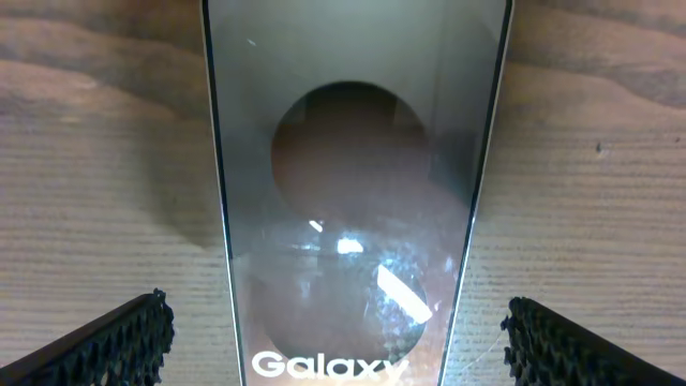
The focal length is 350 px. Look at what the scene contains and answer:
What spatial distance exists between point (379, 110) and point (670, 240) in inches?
4.65

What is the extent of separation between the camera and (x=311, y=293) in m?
0.116

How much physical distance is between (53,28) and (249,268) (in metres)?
0.086

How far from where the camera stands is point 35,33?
94 mm

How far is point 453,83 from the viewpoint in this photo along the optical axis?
0.092 meters

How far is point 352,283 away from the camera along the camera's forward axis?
115 mm

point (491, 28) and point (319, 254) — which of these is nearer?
point (491, 28)

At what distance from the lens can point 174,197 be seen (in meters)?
0.113

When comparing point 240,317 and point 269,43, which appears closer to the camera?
point 269,43

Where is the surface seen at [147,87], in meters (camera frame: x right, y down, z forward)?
(-0.058, -0.031, 0.100)

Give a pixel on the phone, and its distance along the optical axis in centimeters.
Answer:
(354,193), 10.3 centimeters

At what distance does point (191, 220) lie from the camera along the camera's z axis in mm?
116

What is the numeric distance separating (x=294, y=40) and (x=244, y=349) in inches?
4.12

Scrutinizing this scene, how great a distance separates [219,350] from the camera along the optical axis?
0.449 feet

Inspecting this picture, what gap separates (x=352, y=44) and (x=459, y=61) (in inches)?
1.11

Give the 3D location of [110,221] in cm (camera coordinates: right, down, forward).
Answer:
(-7.9, 0.9, 11.5)

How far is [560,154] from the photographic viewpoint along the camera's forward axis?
11.1 centimetres

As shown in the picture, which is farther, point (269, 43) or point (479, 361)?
point (479, 361)
